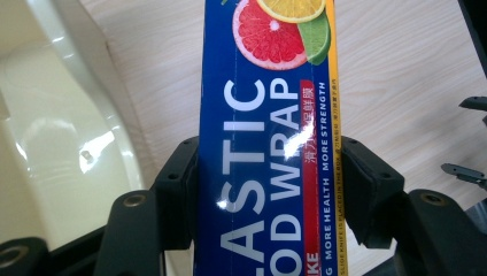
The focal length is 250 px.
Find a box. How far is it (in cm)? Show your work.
Location: (267, 143)
Opposite edges: (199, 138), (340, 138)
Size in pixels = 340 - 199 = 141 px
Actual size ≈ 5.1 cm
Distance = focal length · actual size / size in pixels = 250 · 5.1 / 141 = 9.0 cm
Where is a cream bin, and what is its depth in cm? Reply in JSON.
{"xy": [62, 132], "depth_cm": 29.7}
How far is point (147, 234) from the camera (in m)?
0.06
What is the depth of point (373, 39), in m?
0.38
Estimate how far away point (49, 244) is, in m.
0.29
